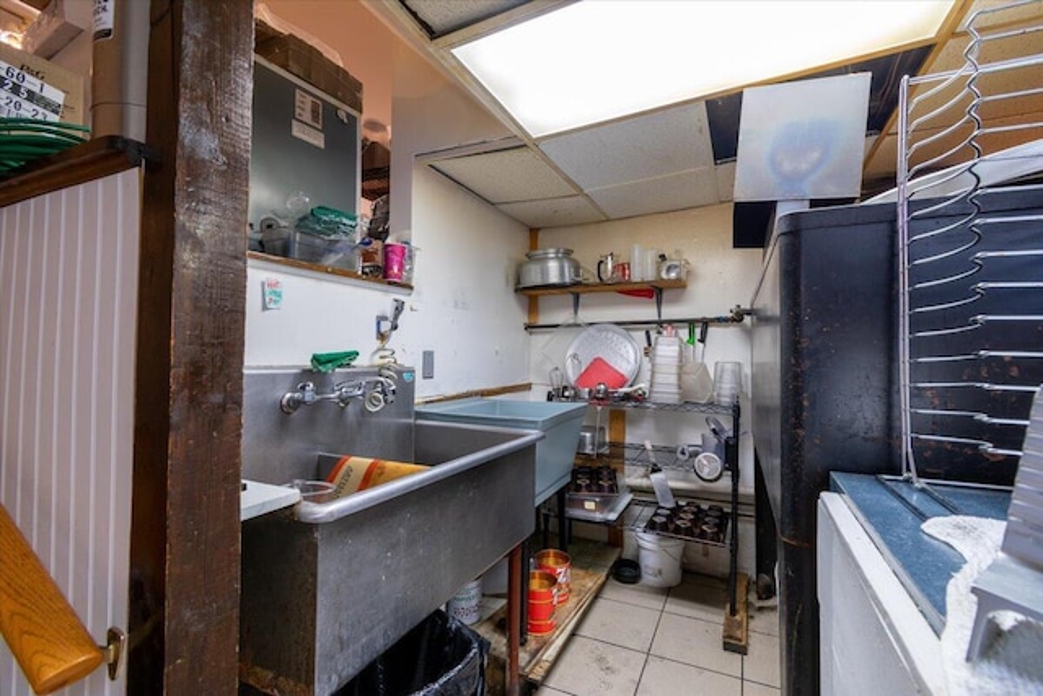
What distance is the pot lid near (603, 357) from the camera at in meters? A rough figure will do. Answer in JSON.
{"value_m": 3.2}

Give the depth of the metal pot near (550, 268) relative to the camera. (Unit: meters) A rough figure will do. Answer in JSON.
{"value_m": 3.1}

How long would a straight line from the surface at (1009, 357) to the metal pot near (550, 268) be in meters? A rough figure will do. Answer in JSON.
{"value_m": 2.2}

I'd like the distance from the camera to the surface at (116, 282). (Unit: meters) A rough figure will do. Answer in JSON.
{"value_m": 1.0}

